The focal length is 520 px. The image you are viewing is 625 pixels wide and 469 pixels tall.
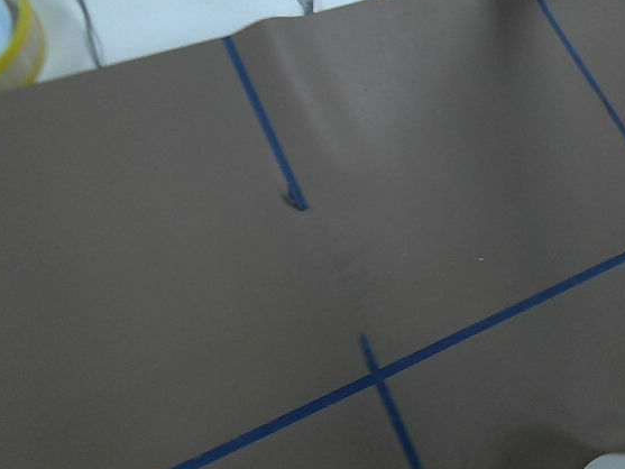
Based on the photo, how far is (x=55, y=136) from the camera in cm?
50.9

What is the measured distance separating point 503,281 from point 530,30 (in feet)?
1.073

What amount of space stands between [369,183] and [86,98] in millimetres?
294

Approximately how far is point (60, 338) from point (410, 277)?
0.318 m

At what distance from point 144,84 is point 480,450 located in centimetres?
48.0

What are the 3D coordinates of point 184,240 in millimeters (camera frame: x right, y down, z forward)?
(-119, 6, 490)

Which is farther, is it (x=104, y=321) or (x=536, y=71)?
(x=536, y=71)

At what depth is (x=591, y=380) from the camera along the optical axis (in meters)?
0.495

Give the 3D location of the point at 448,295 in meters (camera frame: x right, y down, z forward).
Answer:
(0.133, 0.060, 0.505)

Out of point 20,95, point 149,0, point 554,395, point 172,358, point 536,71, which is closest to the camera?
point 172,358

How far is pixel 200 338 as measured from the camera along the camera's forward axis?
18.15 inches

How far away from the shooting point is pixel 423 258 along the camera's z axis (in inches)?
20.25

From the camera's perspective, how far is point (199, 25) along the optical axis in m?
0.700

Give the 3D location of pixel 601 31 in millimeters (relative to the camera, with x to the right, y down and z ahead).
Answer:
(365, -256, 649)

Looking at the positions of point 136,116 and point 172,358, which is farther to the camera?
point 136,116

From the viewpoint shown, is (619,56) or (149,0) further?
(149,0)

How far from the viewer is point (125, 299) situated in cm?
46.5

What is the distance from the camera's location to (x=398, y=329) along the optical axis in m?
0.487

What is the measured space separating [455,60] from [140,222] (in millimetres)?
394

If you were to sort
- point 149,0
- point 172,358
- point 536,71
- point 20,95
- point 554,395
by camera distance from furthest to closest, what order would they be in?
point 149,0
point 536,71
point 20,95
point 554,395
point 172,358

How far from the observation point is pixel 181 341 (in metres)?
0.458

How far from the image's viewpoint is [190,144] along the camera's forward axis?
0.524 meters

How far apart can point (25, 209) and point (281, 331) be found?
0.257m
